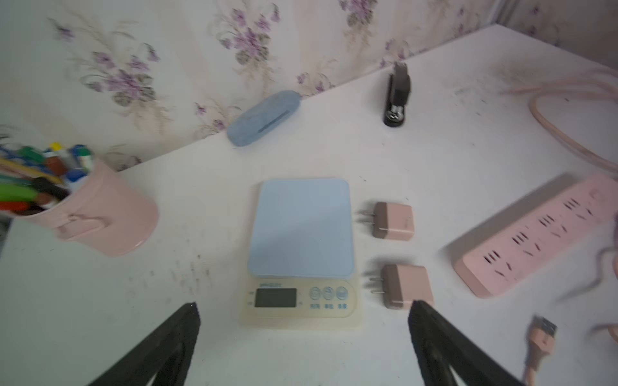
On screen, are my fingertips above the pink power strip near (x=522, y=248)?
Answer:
no
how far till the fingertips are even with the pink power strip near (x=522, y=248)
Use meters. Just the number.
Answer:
0.124
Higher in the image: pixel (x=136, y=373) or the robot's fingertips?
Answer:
the robot's fingertips
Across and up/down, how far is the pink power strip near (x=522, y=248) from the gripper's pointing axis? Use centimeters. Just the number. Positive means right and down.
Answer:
(24.0, 7.3)
